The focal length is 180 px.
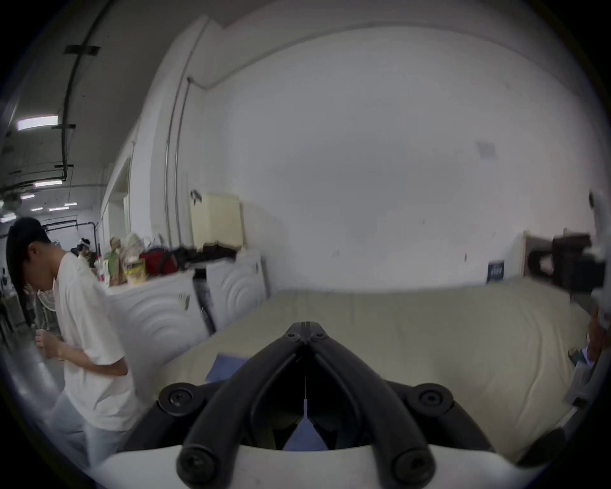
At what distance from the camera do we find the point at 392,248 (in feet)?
3.857

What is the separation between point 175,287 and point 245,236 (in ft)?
3.255

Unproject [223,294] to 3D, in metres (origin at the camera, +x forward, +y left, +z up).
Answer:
(1.022, 0.509, -0.305)

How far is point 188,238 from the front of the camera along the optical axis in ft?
5.519

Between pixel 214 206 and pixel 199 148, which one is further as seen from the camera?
pixel 199 148

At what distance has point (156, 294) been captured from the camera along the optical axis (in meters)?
0.621

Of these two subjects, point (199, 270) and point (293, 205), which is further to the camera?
point (293, 205)

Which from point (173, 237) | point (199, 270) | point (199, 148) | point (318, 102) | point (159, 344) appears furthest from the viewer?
point (199, 148)

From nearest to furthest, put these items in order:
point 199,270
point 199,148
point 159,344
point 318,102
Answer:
point 159,344
point 199,270
point 318,102
point 199,148

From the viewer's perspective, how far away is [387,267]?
1201mm

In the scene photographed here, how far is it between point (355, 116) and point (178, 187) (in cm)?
185.9

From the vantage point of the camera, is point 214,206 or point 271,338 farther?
point 214,206

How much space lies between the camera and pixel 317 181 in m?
1.330

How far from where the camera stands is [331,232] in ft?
4.388

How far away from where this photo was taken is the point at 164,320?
630mm

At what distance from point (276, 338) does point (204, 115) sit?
2.716 metres

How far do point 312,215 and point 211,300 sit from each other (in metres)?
0.926

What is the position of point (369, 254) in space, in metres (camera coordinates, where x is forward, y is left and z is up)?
(1.244, -0.458, -0.065)

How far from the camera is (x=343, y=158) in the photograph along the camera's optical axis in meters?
1.231

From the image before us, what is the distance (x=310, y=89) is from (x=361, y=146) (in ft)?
2.549

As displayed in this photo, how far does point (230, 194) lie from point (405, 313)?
1.782m

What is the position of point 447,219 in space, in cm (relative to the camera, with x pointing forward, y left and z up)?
(99.8, -98.3, 17.6)

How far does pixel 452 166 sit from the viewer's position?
3.054 ft
